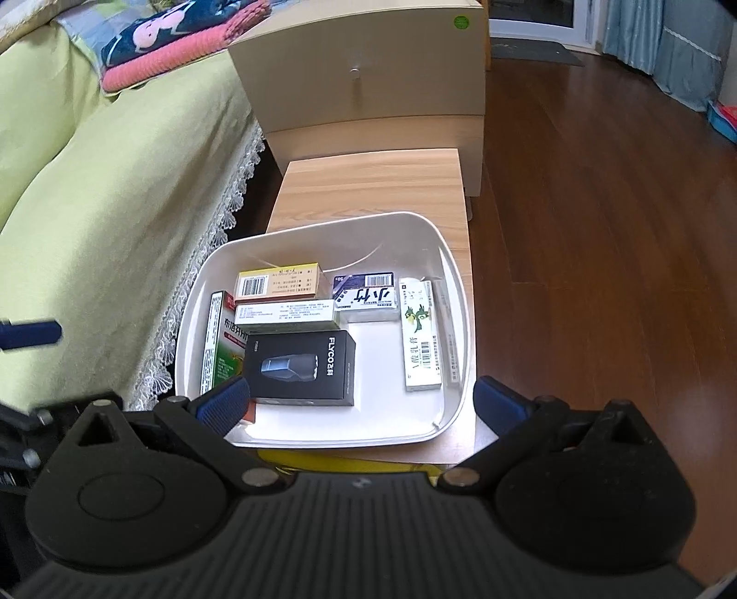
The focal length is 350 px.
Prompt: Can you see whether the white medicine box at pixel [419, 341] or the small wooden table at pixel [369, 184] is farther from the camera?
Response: The small wooden table.

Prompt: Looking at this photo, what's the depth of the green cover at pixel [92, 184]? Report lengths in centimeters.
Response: 41 cm.

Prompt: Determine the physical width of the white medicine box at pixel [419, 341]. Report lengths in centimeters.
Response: 4 cm.

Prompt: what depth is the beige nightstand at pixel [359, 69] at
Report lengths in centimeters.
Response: 45 cm.

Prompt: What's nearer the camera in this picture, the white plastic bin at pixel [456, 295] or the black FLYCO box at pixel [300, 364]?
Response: The white plastic bin.

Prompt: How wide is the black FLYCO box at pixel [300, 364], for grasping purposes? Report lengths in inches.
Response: 3 in.

